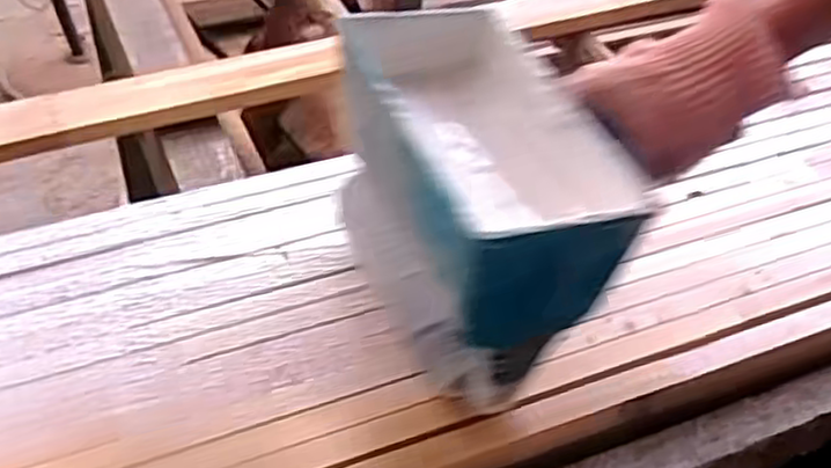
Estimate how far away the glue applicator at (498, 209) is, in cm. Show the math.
Edges: (490, 7), (490, 411)
Real size ≈ 22.6 cm
Size in the image = 411 - 7 = 404 px
Focal length ≈ 820 px
Depth = focal length * real size / size in the image = 820 * 22.6 / 404 = 45.9 cm
